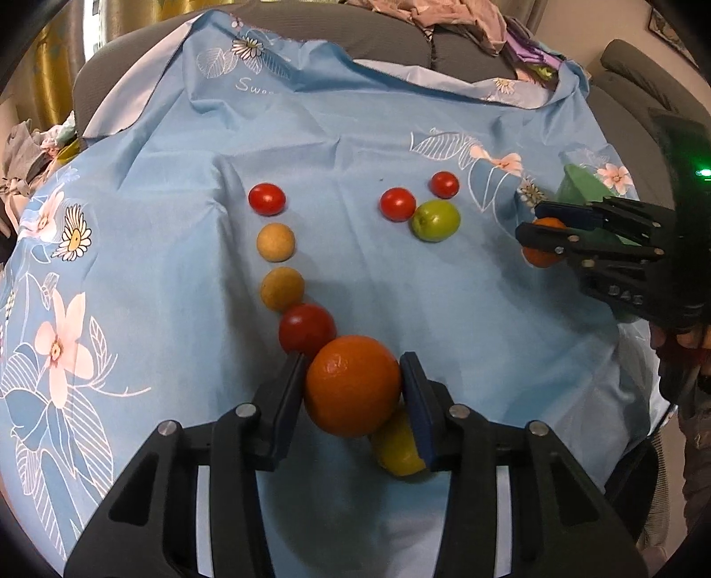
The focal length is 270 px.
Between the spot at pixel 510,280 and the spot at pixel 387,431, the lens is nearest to the spot at pixel 387,431.
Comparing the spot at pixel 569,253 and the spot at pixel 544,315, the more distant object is the spot at pixel 544,315.
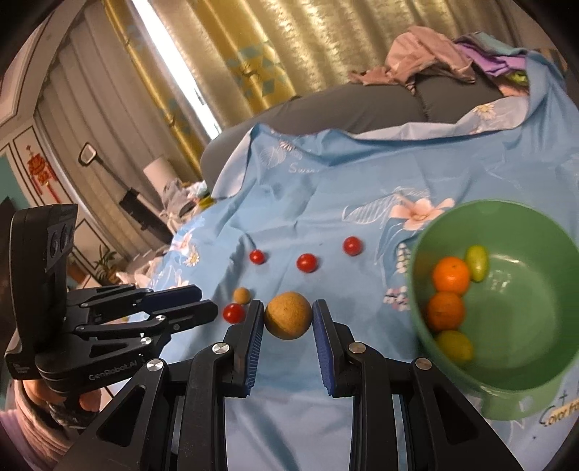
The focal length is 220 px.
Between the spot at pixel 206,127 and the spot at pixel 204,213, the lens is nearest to the spot at pixel 204,213.
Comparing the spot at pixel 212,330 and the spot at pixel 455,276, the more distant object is the spot at pixel 212,330.
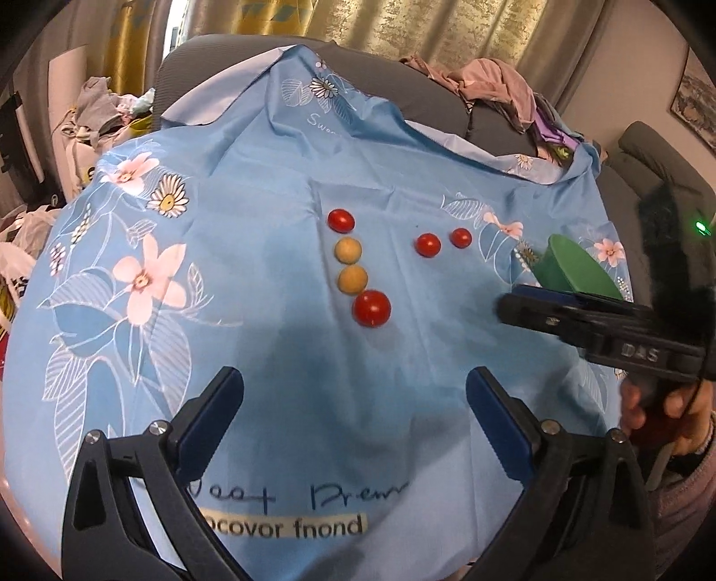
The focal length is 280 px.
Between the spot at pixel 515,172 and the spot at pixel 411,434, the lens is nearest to the spot at pixel 411,434.
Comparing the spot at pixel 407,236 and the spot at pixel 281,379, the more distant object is the spot at pixel 407,236.
